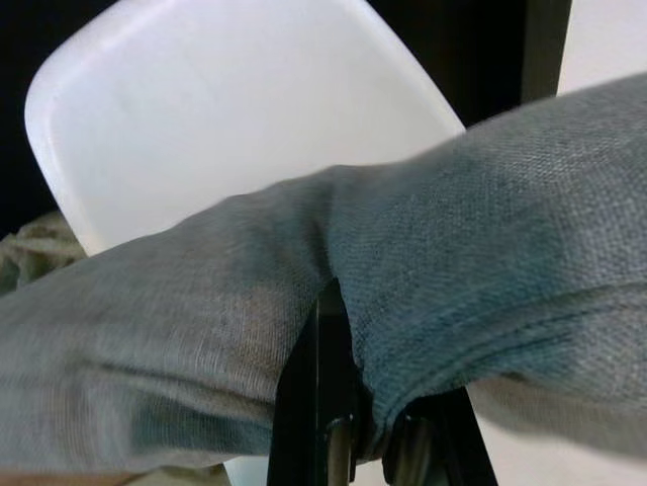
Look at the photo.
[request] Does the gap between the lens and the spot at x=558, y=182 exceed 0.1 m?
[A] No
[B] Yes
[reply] A
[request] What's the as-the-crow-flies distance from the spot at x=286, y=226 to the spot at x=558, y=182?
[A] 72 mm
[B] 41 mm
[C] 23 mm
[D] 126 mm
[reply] A
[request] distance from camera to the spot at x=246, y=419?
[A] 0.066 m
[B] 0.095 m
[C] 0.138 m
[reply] B
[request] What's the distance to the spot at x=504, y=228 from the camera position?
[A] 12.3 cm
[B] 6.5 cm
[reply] B
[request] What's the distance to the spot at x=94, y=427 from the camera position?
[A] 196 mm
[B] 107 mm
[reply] B
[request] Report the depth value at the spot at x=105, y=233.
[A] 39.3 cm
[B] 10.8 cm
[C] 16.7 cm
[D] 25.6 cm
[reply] A
